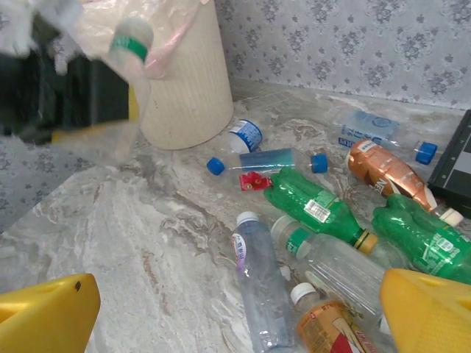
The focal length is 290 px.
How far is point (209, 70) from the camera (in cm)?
53.0
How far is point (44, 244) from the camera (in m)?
0.518
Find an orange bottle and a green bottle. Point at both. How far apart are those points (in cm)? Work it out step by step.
Orange bottle: at (373, 165), depth ≈ 40.7 cm
Green bottle: at (437, 250), depth ≈ 30.9 cm
Difference in the image plane ≈ 9.9 cm
Depth difference = 40.7 - 30.9 = 9.8 cm
Straight-line distance = √(difference in the image plane² + depth difference²) = √(9.9² + 9.8²) = 13.9 cm
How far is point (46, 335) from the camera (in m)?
0.071
